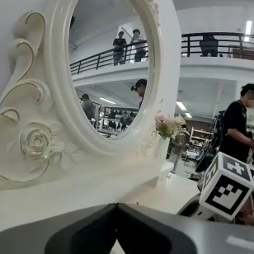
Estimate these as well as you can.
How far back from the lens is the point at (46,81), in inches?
The range from the camera to the point at (46,81) is 7.8 inches.

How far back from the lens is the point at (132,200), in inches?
The range from the camera to the point at (132,200) is 14.8 inches.

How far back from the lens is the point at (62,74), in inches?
The range from the camera to the point at (62,74) is 8.4 inches.

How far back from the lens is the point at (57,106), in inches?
The range from the camera to the point at (57,106) is 8.7 inches.

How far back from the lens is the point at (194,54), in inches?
The range from the camera to the point at (194,54) is 129.6 inches.

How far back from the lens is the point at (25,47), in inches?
The range from the camera to the point at (25,47) is 6.0 inches.

